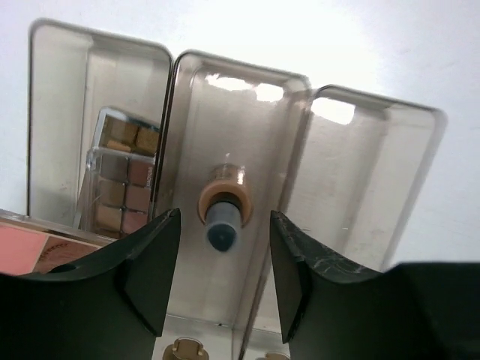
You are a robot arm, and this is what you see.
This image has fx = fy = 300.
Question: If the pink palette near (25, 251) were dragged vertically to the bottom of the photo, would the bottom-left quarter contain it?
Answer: Yes

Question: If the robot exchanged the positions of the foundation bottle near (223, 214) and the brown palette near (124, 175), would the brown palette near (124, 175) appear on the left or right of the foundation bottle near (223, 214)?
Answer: Right

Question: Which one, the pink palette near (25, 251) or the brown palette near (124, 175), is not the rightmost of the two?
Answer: The pink palette

